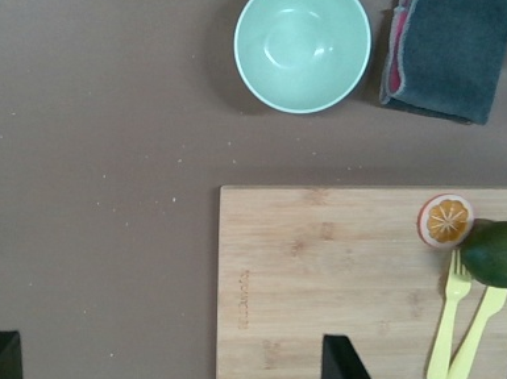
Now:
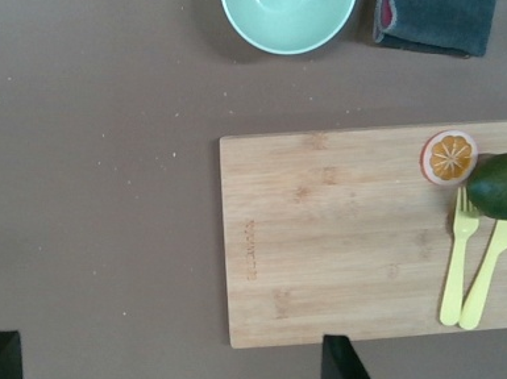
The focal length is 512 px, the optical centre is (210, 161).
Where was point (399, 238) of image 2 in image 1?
[392, 297]
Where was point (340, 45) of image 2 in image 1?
[347, 104]
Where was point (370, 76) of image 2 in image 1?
[374, 136]
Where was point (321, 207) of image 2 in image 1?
[317, 261]
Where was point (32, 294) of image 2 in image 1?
[19, 329]
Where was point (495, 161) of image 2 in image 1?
[492, 229]
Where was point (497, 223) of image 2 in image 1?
[488, 287]
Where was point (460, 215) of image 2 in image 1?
[453, 277]
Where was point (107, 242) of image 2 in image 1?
[99, 282]
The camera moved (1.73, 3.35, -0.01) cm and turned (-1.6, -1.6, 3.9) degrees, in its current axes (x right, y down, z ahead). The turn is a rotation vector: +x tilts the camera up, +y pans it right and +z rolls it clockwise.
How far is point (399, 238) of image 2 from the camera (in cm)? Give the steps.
Same point in image 1: (392, 297)
Lens distortion: small
Corrected for the turn = (392, 297) rotated by (1.6, 1.6, -3.9) degrees = (415, 270)
Parallax in y = 270 - 238 = 32 px
Pixels from centre = 270 - 161 = 109 px
Depth = (focal length * move down - pixels from centre * move ahead) / parallax = (512 * 3.35 - 109 * (-0.01)) / 32 = (1715.2 - (-1.09)) / 32 = 1716.29 / 32 = 53.6 cm
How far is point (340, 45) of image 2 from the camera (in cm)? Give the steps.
Same point in image 1: (347, 104)
Lens distortion: small
Corrected for the turn = (347, 104) rotated by (1.6, 1.6, -3.9) degrees = (358, 79)
Parallax in y = 79 - 45 = 34 px
Pixels from centre = 79 - 161 = -82 px
Depth = (focal length * move down - pixels from centre * move ahead) / parallax = (512 * 3.35 - (-82) * (-0.01)) / 34 = (1715.2 - 0.82) / 34 = 1714.38 / 34 = 50.4 cm
